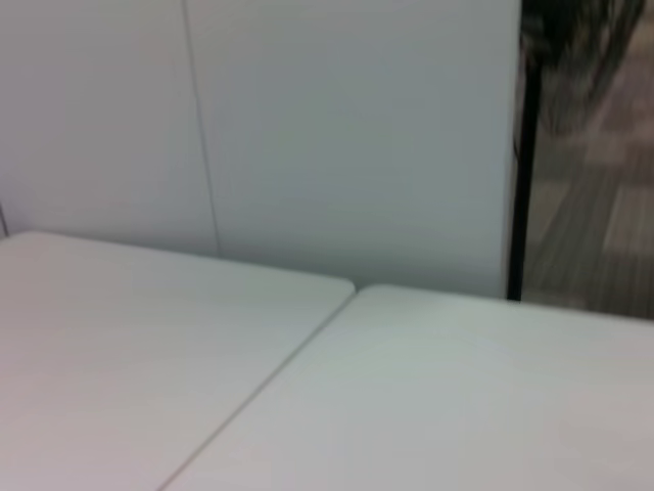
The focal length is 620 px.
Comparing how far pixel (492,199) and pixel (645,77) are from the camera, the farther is pixel (645,77).
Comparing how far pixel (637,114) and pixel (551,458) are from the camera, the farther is pixel (637,114).
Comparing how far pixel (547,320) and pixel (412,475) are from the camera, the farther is pixel (547,320).
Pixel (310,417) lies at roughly 50.4 cm from the camera.
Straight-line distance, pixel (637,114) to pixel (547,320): 286.6 cm.
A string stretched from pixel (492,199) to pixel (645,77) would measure 300.2 cm.
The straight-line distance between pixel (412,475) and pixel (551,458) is 9.8 cm.
